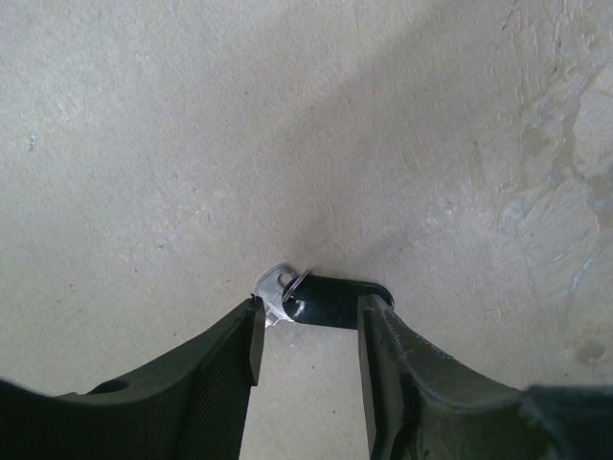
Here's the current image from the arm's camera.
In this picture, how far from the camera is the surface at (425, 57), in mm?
approximately 153 mm
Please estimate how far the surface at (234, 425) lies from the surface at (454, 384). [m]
approximately 0.062 m
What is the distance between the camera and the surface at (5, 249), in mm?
approximately 181 mm
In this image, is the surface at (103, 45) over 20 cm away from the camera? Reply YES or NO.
NO
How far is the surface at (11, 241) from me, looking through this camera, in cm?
approximately 18.0 cm
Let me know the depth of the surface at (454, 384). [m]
approximately 0.071 m
